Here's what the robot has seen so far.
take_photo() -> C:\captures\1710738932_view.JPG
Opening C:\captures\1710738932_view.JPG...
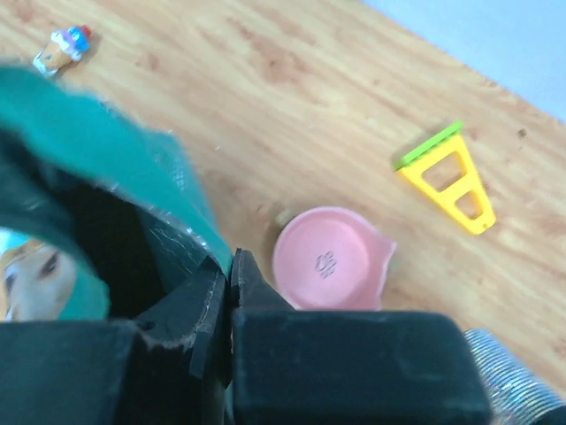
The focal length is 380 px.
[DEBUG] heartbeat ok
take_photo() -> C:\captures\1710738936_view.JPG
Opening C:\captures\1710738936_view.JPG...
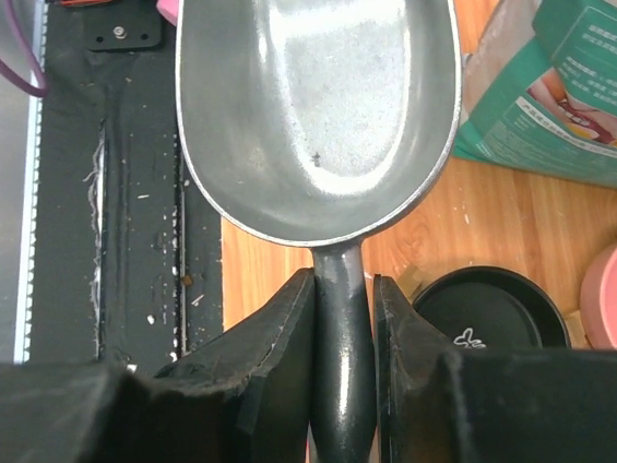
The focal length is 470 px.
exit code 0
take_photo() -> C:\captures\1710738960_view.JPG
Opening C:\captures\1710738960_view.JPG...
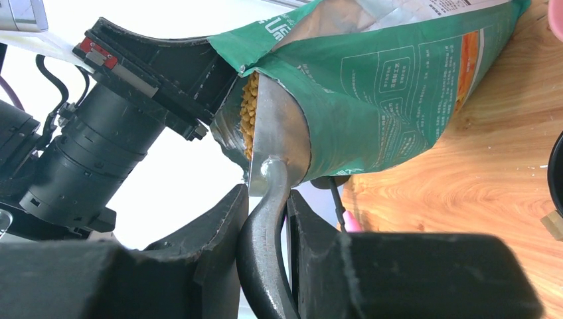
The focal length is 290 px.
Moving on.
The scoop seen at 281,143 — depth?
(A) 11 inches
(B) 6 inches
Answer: B
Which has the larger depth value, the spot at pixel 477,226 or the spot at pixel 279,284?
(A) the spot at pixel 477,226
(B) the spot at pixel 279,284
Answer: A
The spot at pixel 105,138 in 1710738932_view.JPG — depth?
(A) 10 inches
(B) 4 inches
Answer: B
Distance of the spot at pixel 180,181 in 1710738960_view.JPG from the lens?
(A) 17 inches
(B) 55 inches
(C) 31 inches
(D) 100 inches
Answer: C
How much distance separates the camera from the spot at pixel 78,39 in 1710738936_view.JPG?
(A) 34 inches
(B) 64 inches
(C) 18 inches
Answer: C
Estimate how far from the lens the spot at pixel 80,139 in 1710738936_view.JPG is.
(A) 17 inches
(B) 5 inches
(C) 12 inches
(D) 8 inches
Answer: A
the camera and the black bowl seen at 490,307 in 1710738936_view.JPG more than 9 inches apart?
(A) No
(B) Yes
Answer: B
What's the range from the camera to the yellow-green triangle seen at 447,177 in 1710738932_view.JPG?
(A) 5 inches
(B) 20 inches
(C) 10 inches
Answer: B
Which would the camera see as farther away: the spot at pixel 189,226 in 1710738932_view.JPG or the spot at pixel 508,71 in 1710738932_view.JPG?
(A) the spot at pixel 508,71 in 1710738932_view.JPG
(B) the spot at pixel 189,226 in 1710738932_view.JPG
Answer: A
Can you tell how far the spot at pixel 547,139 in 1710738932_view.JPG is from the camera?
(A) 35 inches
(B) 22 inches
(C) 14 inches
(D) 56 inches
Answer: B
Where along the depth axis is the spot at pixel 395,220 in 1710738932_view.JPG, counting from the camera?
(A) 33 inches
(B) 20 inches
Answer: B
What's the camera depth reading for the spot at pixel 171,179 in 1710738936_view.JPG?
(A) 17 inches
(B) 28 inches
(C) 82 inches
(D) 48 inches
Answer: A
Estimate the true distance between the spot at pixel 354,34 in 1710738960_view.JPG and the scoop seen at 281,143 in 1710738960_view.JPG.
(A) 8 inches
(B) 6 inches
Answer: B
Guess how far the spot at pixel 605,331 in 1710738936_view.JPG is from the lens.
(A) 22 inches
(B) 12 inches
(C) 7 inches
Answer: B
